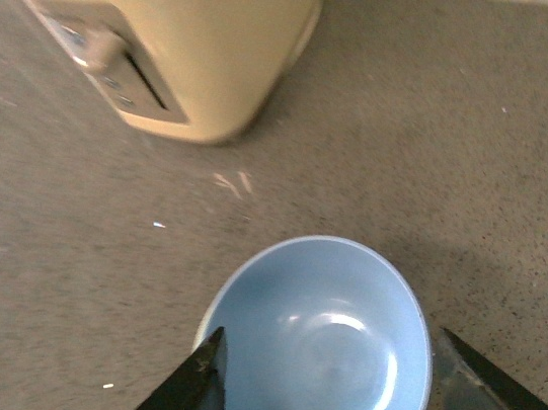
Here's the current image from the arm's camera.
Is the blue bowl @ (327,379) further left than the gripper is?
A. No B. Yes
Answer:
A.
How much further along its pointing direction must the tool tip go to reach the level of the blue bowl?
A. 108 mm B. 213 mm
Answer:
A.
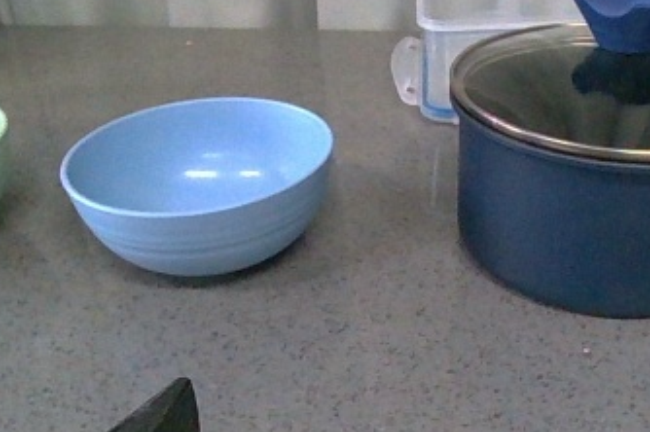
Is the blue bowl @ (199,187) further left than the gripper is?
A. Yes B. No
Answer:
A.
How much further along its pointing direction must the tool tip go to reach the level of the blue bowl?
A. 167 mm B. 323 mm
Answer:
B.
